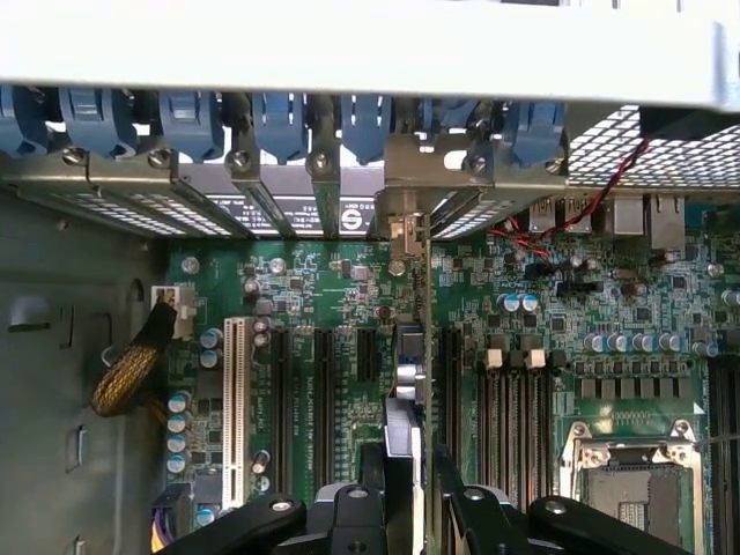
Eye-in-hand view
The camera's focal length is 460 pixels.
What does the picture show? A black gripper is at an upright circuit card inside an open computer case with a green motherboard.
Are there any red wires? Yes, thin red wires run along the upper right.
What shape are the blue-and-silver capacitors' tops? Round.
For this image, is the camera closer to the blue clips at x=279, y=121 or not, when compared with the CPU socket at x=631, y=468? Yep
